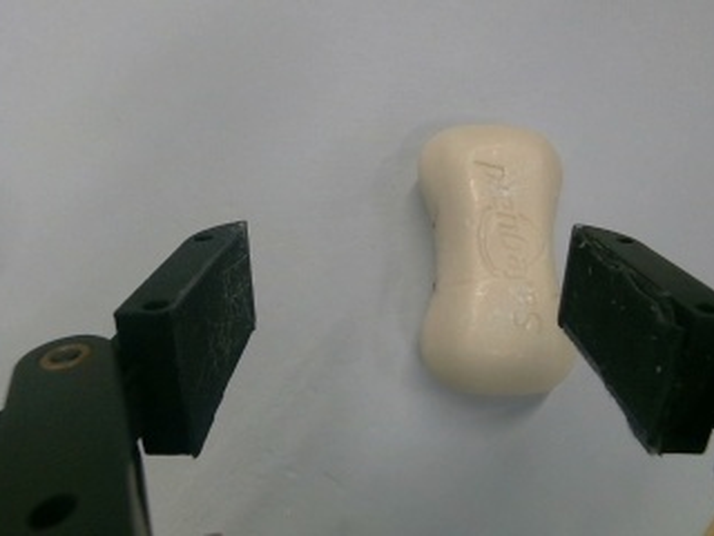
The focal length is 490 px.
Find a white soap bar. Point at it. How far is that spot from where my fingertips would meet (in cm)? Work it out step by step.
Where the fingertips would meet: pixel (398, 247), depth ~ 10.8 cm
White soap bar: pixel (489, 262), depth ~ 15.4 cm
Forward = object depth - fingertip depth = 15.4 - 10.8 = 4.6 cm
Right of the fingertips ~ 3.1 cm
Down from the fingertips ~ 0.3 cm
Straight-line distance = sqrt(forward**2 + right**2 + down**2) = sqrt(4.6**2 + 3.1**2 + 0.3**2) = 5.6 cm
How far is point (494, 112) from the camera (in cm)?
19.9
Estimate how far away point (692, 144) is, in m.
0.204
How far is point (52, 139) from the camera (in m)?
0.184
